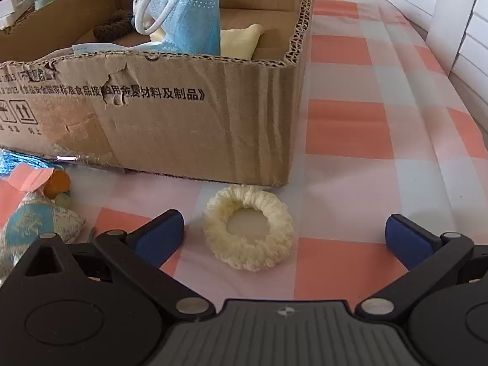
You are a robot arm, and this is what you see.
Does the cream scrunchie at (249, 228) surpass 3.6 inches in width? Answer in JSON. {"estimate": false}
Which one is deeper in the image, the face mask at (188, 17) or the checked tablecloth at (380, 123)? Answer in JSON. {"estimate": "checked tablecloth"}
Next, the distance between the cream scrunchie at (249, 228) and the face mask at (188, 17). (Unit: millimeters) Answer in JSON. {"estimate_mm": 104}
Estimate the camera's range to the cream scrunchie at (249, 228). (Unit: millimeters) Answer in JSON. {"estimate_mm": 146}
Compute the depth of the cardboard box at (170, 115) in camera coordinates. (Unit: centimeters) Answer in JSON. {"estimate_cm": 13.3}
